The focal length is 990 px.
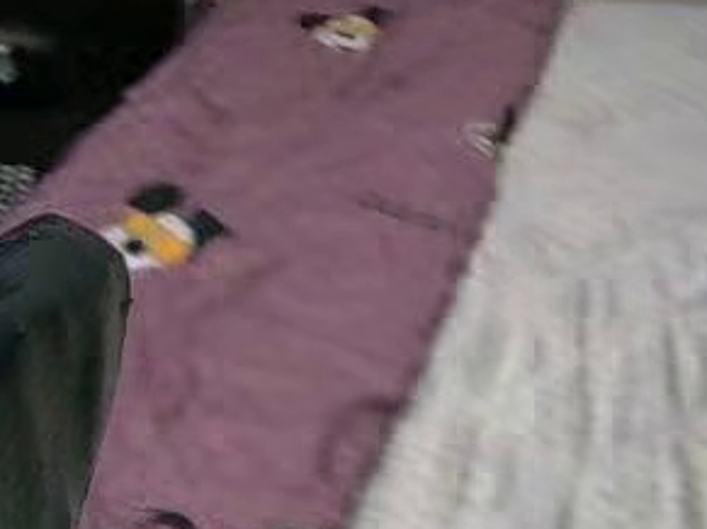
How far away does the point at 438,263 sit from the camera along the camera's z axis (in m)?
0.838

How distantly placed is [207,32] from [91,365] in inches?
47.36

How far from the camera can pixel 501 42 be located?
1185 mm

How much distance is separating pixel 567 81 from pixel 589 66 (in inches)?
2.27

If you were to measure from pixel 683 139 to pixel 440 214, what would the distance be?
0.322 m

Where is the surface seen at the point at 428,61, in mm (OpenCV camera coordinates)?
(87, -233, 1141)

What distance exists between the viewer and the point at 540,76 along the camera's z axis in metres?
1.172

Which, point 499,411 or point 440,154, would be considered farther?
point 440,154

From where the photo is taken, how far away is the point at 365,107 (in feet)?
3.460

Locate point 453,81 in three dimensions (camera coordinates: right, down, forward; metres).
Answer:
(0.110, -0.203, 1.096)

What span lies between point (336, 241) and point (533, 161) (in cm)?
26.2

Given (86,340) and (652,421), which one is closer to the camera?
(86,340)

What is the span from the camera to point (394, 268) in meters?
0.829

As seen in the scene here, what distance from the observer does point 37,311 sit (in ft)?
0.254

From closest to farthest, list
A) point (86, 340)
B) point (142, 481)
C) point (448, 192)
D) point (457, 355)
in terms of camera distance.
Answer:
point (86, 340) → point (142, 481) → point (457, 355) → point (448, 192)

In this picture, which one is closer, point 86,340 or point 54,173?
point 86,340

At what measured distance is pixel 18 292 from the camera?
0.259 ft

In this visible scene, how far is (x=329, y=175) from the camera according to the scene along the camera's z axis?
0.946 m

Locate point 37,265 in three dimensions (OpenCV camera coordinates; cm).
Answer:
(-2.7, 0.0, 8.5)

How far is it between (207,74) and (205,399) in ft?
1.750

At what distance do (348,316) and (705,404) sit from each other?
0.272m

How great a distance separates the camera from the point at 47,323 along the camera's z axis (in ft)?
0.257

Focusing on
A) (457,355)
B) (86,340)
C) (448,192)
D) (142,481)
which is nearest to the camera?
(86,340)
